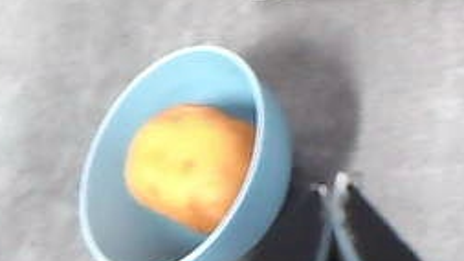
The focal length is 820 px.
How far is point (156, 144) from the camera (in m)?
0.413
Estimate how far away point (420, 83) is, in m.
0.413
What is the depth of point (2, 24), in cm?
66.0
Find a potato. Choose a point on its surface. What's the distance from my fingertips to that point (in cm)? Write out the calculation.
Where the fingertips would meet: pixel (338, 206), depth ≈ 13.4 cm
Potato: pixel (187, 160), depth ≈ 39.7 cm
Ahead = object depth − fingertip depth = 39.7 − 13.4 = 26.3 cm
Right of the fingertips ≈ -7.3 cm
Down from the fingertips ≈ 2.9 cm
Total distance = √(ahead² + right² + down²) = √(26.3² + (-7.3)² + 2.9²) = 27.4 cm
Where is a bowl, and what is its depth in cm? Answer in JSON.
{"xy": [134, 241], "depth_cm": 42.3}
